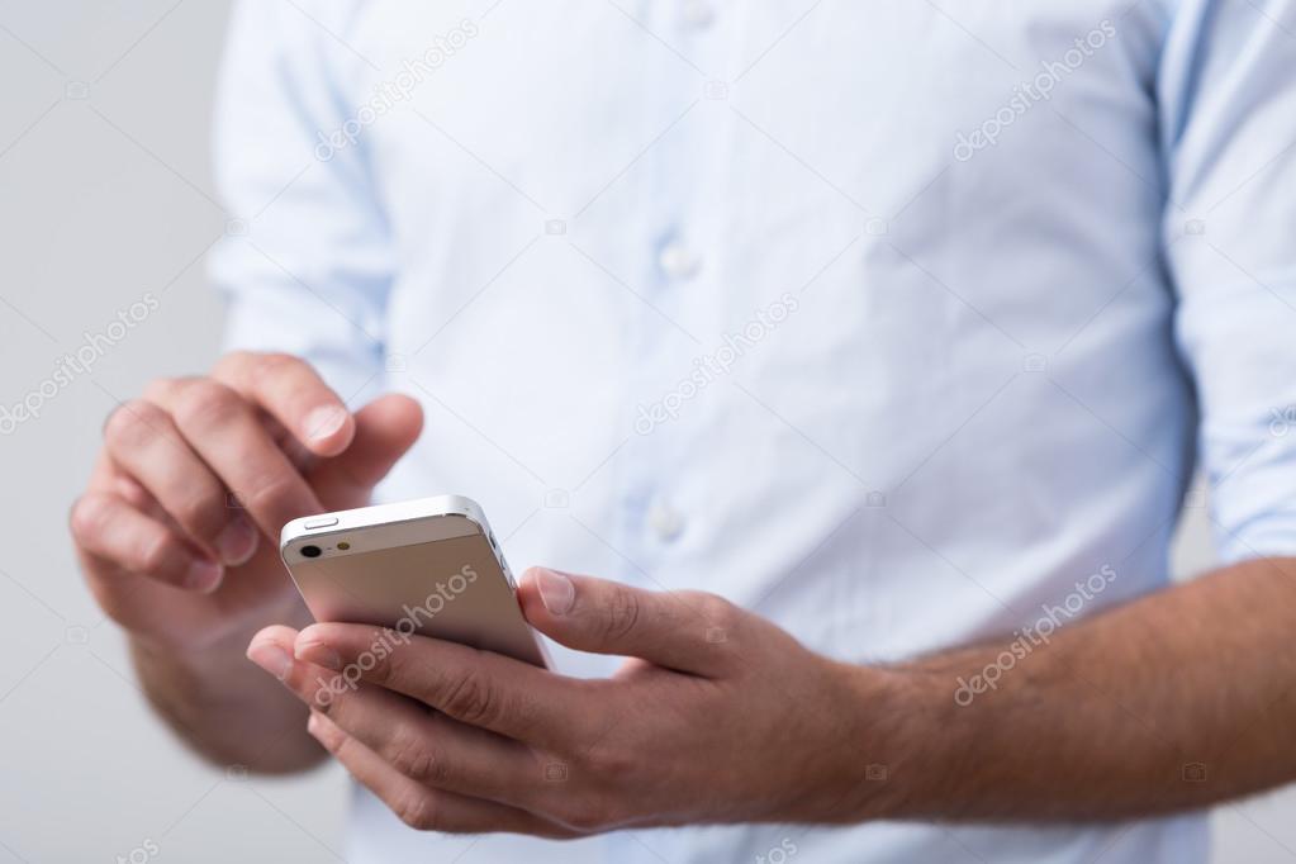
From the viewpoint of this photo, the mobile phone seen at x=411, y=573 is 523 mm away.
